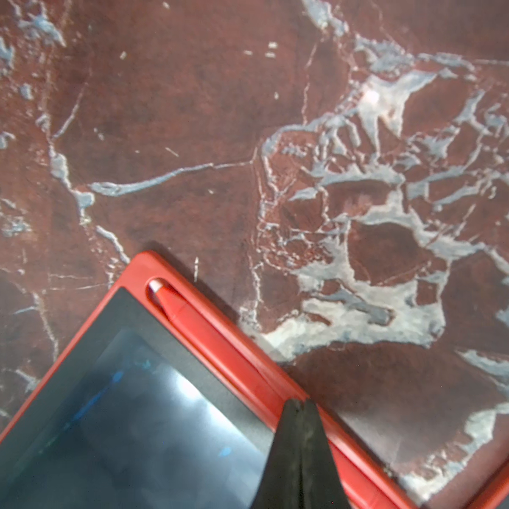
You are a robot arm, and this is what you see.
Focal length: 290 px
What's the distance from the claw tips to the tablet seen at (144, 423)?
6.0 cm.

